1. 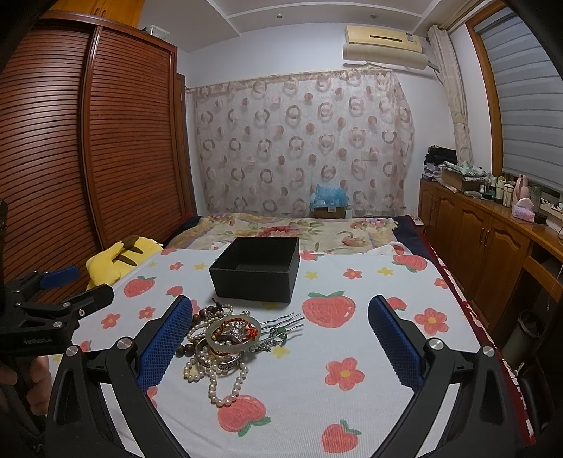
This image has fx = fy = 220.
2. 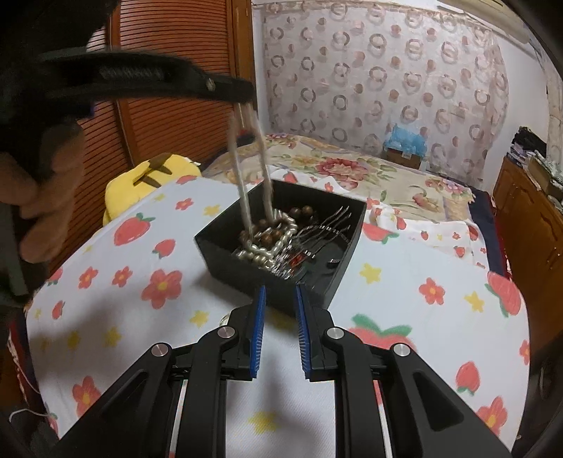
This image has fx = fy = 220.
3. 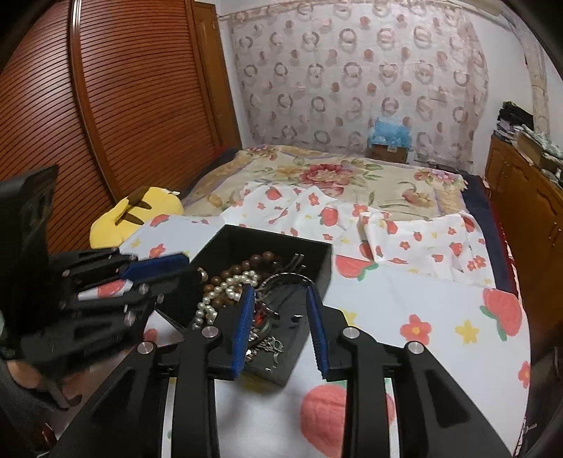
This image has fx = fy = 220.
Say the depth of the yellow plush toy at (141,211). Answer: 0.61m
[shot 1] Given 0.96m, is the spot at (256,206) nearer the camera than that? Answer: nope
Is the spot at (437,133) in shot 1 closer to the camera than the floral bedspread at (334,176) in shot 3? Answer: nope
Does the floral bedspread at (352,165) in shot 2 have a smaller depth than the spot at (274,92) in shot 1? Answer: yep
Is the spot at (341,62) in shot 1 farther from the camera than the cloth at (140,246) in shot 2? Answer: yep
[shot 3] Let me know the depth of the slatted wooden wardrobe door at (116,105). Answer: 0.58m
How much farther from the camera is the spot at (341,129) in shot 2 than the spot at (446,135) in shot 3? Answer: 0.55m
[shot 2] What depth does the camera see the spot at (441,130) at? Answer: 1.29m
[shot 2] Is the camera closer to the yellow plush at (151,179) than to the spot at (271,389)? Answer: nope
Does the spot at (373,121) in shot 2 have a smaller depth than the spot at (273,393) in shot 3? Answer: nope
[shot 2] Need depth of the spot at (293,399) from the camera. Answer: 0.13m
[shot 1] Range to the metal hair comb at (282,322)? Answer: 0.29m
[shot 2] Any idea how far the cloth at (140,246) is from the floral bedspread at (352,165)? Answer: 1.09m
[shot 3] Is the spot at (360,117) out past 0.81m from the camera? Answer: yep
